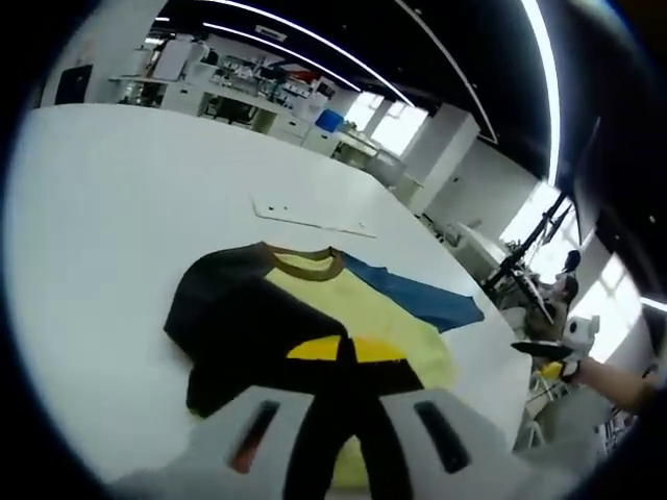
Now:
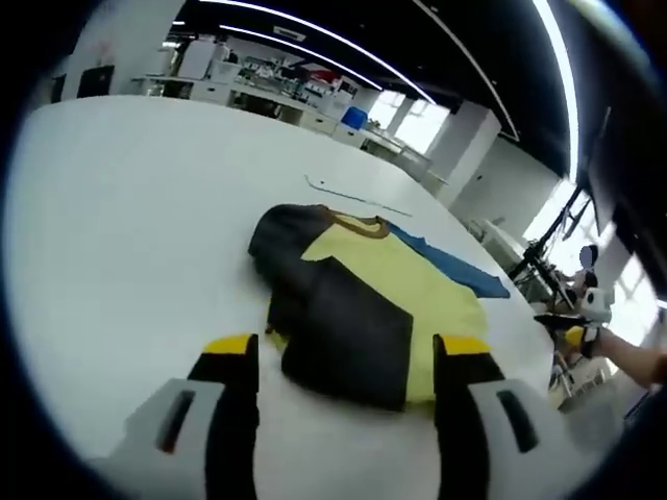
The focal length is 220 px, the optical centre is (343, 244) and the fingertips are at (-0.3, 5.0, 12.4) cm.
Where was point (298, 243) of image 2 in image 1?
[226, 303]
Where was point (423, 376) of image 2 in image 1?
[359, 462]
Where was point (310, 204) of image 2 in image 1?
[249, 244]
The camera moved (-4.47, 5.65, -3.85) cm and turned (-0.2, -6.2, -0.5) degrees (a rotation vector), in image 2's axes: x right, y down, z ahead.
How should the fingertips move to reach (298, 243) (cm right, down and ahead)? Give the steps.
In image 1: (226, 303)
Lens distortion: too large to triangulate
Estimated depth ≈ 24.0 cm
Right of the camera = (x - centre x) × depth / focal length = (298 - 343) × 24.0 / 220 = -4.9 cm
Down from the camera = (y - centre y) × depth / focal length = (243 - 244) × 24.0 / 220 = -0.1 cm
From the fingertips = (right, down, depth) - fingertips = (-4.9, -0.1, 24.0) - (-0.3, 5.0, 12.4) = (-4.6, -5.1, 11.6) cm
Is that point where the fingertips would close? no
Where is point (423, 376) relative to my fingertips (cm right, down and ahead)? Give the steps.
In image 1: (359, 462)
Lens distortion: too large to triangulate
Estimated depth ≈ 13.5 cm
Right of the camera ≈ 6.0 cm
Down from the camera ≈ 9.9 cm
From the fingertips = (right, down, depth) - fingertips = (6.0, 9.9, 13.5) - (-0.3, 5.0, 12.4) = (6.3, 4.9, 1.1) cm
Is that point where the fingertips would close? no
